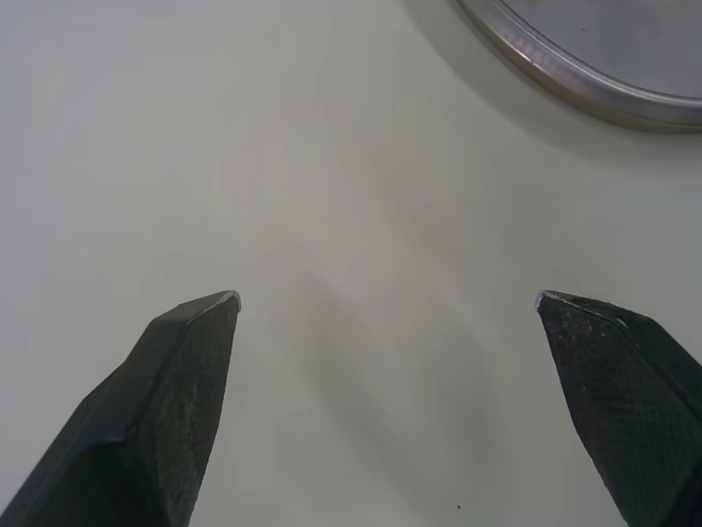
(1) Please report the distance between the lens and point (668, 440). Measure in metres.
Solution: It's 0.061 metres away.
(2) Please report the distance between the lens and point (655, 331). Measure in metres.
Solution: It's 0.071 metres away.
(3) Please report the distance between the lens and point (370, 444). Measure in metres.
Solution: It's 0.134 metres away.
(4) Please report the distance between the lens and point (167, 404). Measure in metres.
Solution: It's 0.063 metres away.
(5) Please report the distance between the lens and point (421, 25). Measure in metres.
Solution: It's 0.156 metres away.
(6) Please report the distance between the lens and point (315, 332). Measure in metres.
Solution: It's 0.142 metres away.
